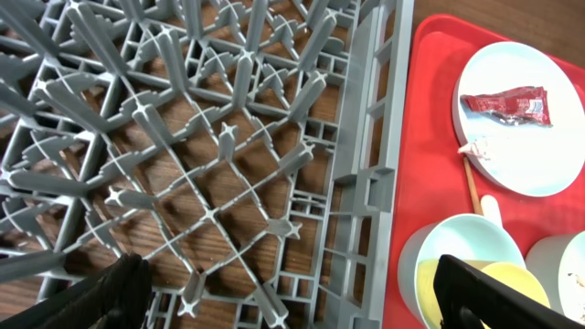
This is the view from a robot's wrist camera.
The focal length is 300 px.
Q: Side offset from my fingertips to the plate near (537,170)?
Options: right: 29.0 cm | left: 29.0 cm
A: right: 29.0 cm
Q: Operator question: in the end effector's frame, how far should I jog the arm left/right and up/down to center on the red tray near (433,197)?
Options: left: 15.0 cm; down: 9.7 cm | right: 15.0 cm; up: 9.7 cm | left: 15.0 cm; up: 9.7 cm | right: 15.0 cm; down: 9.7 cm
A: right: 15.0 cm; down: 9.7 cm
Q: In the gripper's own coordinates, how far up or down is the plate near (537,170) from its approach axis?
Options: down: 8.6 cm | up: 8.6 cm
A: down: 8.6 cm
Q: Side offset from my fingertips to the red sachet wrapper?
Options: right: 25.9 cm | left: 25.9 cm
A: right: 25.9 cm
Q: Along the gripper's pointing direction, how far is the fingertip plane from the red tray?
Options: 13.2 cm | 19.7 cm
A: 19.7 cm
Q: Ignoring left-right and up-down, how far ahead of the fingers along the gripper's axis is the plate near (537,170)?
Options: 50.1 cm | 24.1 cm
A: 24.1 cm
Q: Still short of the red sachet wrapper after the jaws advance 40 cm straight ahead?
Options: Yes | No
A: No
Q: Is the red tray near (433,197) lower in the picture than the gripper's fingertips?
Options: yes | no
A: no
